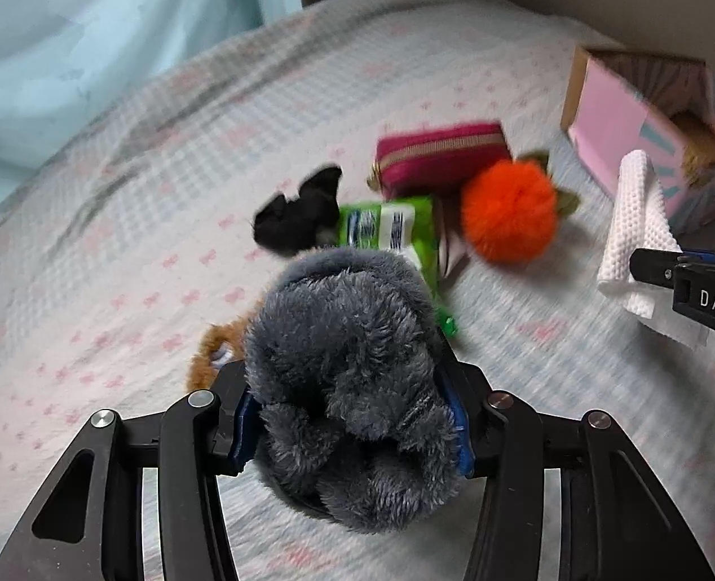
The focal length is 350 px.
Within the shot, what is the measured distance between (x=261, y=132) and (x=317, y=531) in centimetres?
35.8

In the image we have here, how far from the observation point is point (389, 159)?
23.1 centimetres

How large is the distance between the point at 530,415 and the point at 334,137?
309 mm

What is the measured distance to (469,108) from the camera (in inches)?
12.54

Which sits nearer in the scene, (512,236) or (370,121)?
(512,236)

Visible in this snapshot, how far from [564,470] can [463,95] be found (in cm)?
37.4

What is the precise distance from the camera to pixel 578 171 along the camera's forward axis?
26.3cm

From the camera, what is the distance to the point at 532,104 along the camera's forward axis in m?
0.310

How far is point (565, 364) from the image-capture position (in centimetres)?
18.6

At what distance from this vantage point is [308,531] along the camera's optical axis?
157 mm

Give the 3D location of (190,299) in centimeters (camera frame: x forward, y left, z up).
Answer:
(23.9, 12.4, -0.9)

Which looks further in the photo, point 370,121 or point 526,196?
point 370,121

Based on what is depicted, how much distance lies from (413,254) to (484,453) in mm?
160

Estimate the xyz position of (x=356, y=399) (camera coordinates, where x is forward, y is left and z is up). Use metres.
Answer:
(0.088, 0.000, -0.028)

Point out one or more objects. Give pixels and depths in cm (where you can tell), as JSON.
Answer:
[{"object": "light blue curtain", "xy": [42, 13]}, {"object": "checked bedspread", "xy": [69, 295], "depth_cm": 25.6}, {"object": "brown plush", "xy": [208, 358], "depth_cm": 19.2}, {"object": "fluffy grey plush", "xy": [345, 380], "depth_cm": 8.8}]

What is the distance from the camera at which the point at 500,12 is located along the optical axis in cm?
47.9

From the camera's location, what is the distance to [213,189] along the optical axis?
300 mm

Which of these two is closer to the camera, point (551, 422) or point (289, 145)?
point (551, 422)
